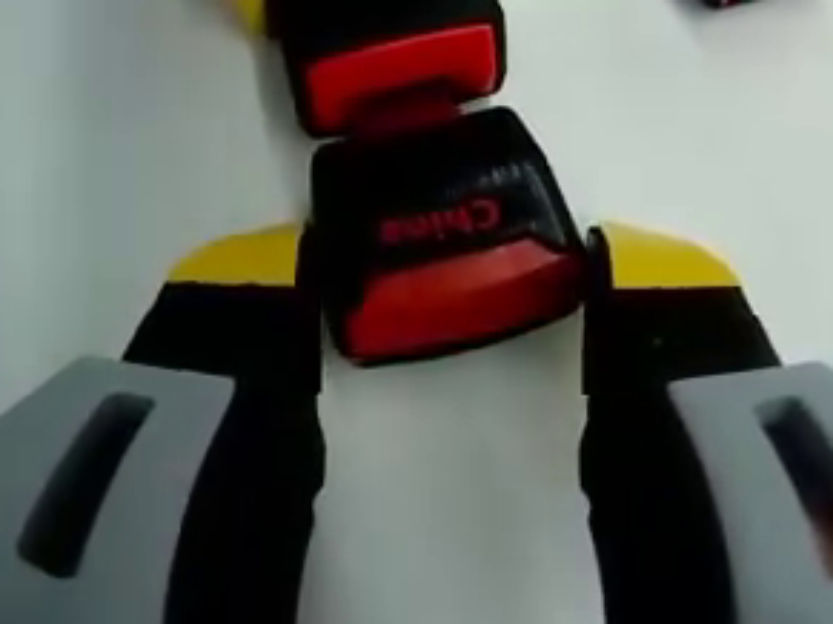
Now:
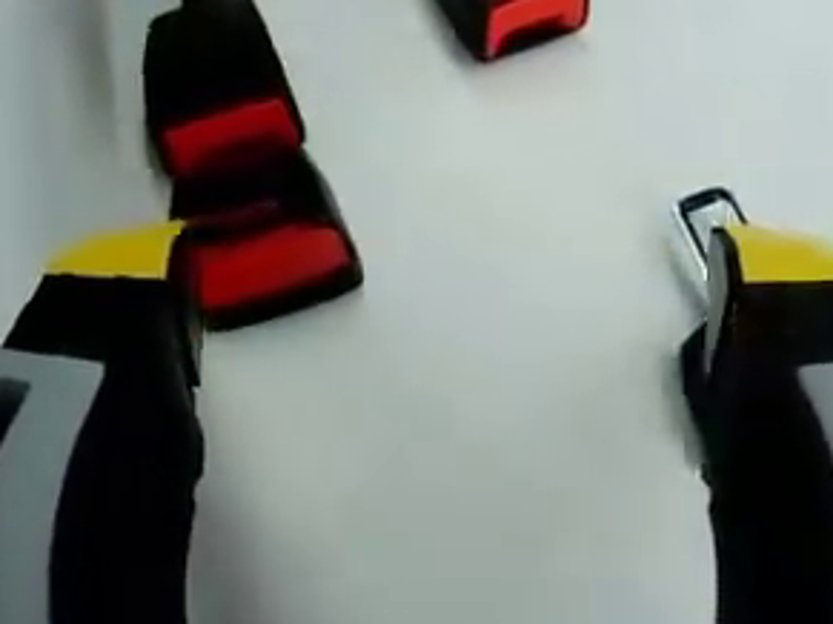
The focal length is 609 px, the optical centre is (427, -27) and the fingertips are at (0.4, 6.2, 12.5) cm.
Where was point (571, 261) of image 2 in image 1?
[828, 278]
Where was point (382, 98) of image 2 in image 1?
[590, 38]
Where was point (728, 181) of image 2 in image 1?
out of view
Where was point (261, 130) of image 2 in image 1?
[449, 68]
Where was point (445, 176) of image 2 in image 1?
[678, 151]
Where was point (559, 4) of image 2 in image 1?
out of view
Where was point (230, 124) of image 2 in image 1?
[406, 57]
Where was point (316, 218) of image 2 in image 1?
[544, 228]
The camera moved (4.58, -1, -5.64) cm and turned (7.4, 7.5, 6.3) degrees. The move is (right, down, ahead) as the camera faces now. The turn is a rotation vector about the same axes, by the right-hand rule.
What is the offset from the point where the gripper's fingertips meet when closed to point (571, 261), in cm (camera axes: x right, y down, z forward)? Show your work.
Same point in image 1: (828, 278)
Lens distortion: too large to triangulate
Depth by eye: about 17.2 cm
Right of the camera: about 4.5 cm
Down from the camera: about 9.1 cm
From the fingertips = (right, down, depth) - fingertips = (4.5, 9.1, 17.2) - (0.4, 6.2, 12.5) = (4.1, 2.9, 4.7) cm
Between the fingers? no
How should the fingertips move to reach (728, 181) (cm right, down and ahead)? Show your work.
Same point in image 1: out of view, so can't triangulate
Depth by eye: about 18.8 cm
Right of the camera: about 10.7 cm
Down from the camera: about 7.4 cm
From the fingertips = (right, down, depth) - fingertips = (10.7, 7.4, 18.8) - (0.4, 6.2, 12.5) = (10.3, 1.2, 6.3) cm
Between the fingers? no
